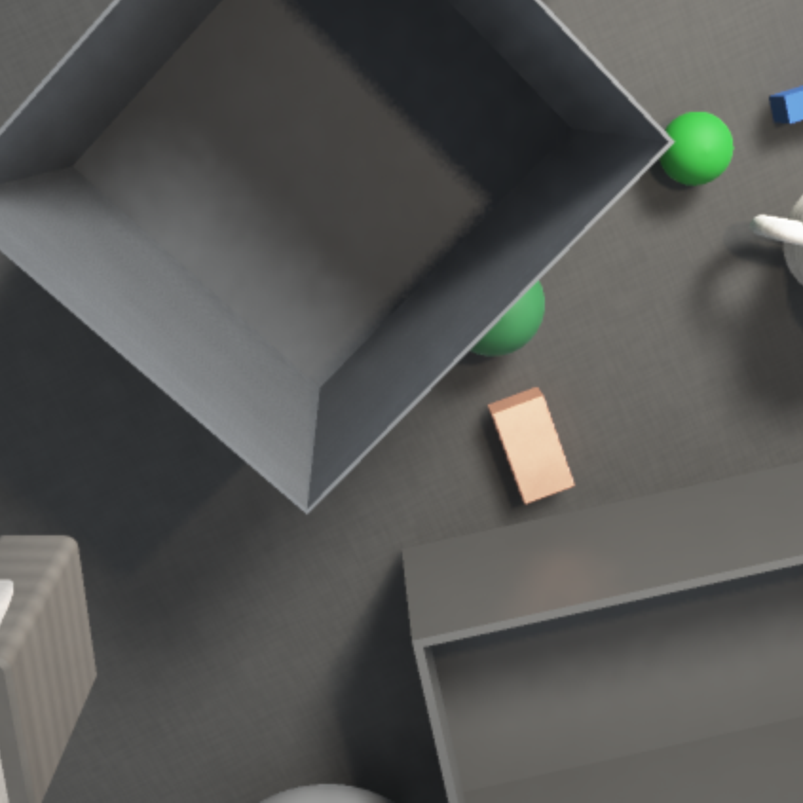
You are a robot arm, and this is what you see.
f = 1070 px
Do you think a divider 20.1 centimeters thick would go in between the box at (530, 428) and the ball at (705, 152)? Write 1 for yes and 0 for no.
0
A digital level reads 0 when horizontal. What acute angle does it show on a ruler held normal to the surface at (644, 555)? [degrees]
roughly 0°
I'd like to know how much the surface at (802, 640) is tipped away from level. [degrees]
roughly 0°
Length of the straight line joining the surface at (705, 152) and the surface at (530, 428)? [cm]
roughly 17.9 centimeters
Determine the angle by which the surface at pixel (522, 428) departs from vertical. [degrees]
roughly 90°
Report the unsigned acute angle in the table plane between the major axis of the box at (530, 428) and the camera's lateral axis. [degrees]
roughly 70°
